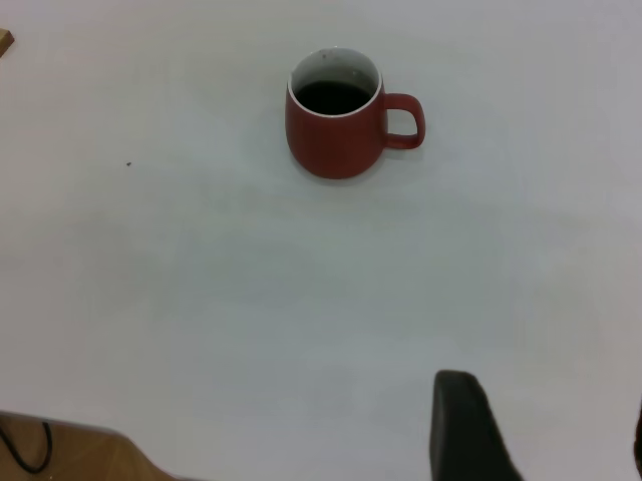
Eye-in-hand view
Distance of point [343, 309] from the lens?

506 mm

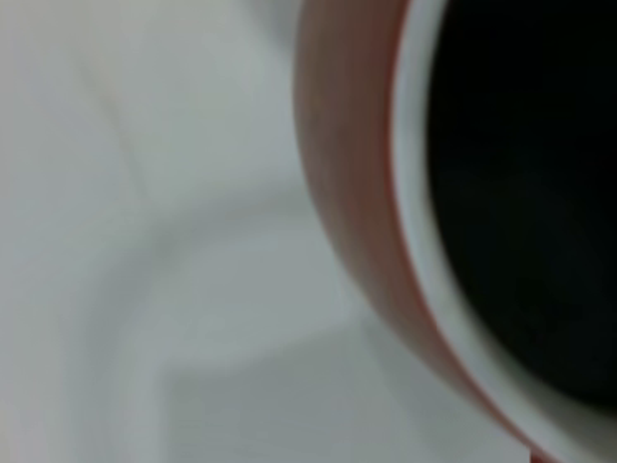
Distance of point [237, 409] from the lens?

198 mm

